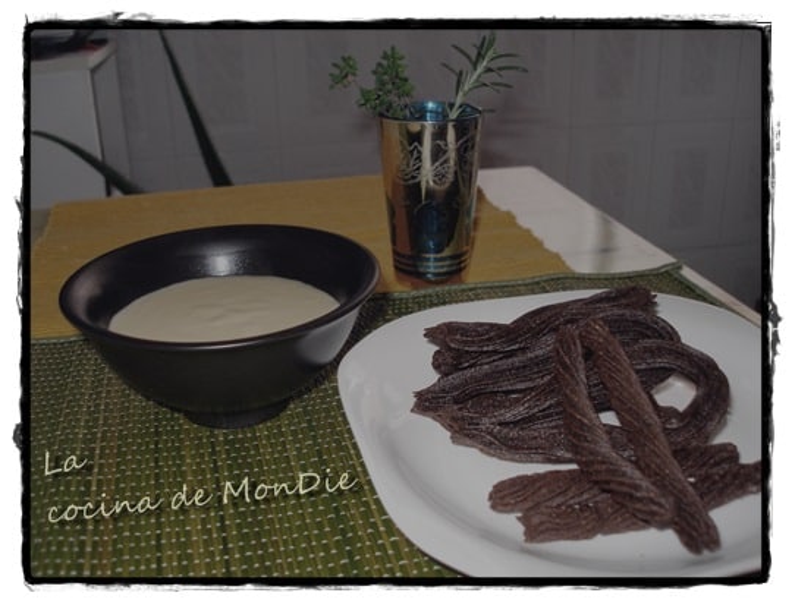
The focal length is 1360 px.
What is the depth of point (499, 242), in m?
1.02
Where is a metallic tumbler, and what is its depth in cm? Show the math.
Position in the image: (430, 188)
Opposite edges: (430, 280), (431, 101)
Size in the image = sqrt((431 - 430)**2 + (280 - 101)**2) = 179 px
Physical size ~ 12.2 cm
Depth = focal length * physical size / size in the image = 1360 * 12.2 / 179 = 92.7 cm
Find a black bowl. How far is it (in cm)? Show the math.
Position in the image: (222, 362)
Opposite edges: (81, 330), (371, 292)
Size in the image = sqrt((371 - 81)**2 + (330 - 292)**2) = 292 px
Physical size ~ 15.7 cm
Depth = focal length * physical size / size in the image = 1360 * 15.7 / 292 = 73.1 cm
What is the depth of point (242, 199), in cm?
113.5
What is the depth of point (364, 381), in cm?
76.9
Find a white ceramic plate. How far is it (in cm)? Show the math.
Position in the image: (468, 476)
Opposite edges: (357, 438), (759, 497)
Size in the image = sqrt((759 - 357)**2 + (497 - 438)**2) = 406 px
Physical size ~ 21.0 cm
Depth = focal length * physical size / size in the image = 1360 * 21.0 / 406 = 70.3 cm
